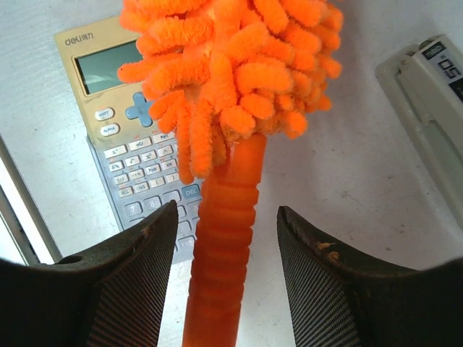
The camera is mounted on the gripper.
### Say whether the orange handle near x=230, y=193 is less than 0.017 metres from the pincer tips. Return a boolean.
False

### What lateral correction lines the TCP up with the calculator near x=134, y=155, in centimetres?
5.9 centimetres to the left

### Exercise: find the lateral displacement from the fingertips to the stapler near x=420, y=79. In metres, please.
0.111 metres to the right

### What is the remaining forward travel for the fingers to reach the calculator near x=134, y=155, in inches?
Around 1.7 inches

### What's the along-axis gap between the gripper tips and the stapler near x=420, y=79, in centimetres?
Around 6.7 centimetres

